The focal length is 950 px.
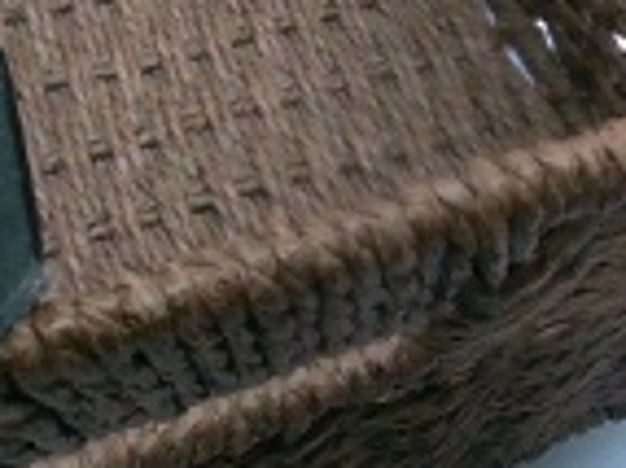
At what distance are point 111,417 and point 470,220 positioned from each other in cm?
4.4

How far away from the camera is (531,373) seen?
0.521ft

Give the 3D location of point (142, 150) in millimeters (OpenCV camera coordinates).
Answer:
(-42, -21, 243)

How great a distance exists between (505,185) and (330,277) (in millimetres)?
20

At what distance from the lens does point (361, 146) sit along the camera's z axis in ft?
0.79

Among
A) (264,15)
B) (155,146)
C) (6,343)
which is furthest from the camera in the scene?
(264,15)

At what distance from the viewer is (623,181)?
0.325 ft

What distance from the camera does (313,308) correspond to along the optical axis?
9.6 centimetres

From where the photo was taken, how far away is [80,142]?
0.801 ft

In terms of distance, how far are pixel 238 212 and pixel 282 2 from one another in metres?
0.07

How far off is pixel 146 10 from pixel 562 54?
0.376ft

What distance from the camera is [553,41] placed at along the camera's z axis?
25.1 centimetres

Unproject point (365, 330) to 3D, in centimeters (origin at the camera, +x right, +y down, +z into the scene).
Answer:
(0.6, 1.1, 10.7)

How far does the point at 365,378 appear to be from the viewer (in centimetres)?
13.4

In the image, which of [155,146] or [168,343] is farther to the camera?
[155,146]

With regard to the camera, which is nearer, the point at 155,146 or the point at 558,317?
the point at 558,317

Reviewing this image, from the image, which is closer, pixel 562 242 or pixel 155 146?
pixel 562 242

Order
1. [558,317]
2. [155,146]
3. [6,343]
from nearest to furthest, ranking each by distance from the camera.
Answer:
[6,343], [558,317], [155,146]

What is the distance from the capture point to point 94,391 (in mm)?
89

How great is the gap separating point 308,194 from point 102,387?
0.484 feet

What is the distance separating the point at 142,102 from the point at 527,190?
0.556 ft

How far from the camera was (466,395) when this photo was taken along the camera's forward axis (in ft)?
0.51

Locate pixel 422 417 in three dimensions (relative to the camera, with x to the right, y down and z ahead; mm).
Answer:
(18, 30, 156)
